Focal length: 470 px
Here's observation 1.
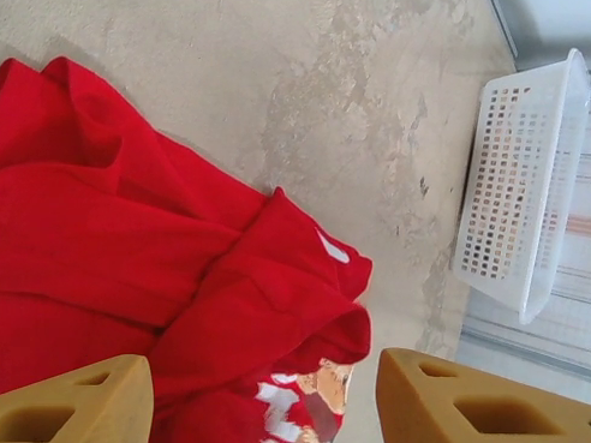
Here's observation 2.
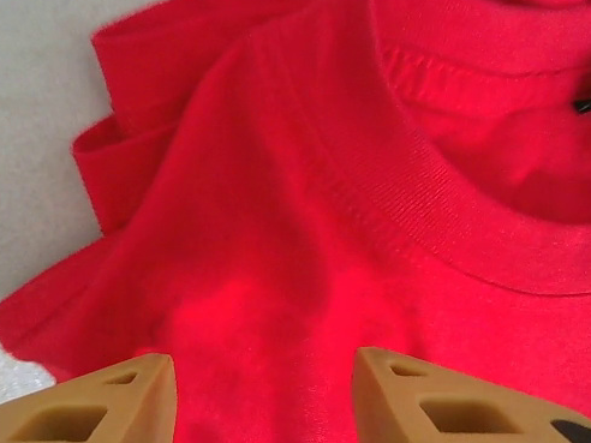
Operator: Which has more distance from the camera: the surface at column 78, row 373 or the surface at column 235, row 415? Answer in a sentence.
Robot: The surface at column 235, row 415, it's more distant.
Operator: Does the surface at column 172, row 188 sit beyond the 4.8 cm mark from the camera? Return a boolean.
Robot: True
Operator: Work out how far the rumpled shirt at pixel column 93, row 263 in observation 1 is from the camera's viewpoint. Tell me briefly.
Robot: 20.6 cm from the camera.
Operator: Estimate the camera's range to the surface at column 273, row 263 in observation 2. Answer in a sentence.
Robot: That's 11.5 cm.
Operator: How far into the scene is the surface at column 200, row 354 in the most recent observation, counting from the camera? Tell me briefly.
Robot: Approximately 11.4 cm.
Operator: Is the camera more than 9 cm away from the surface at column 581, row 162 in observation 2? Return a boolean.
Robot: True
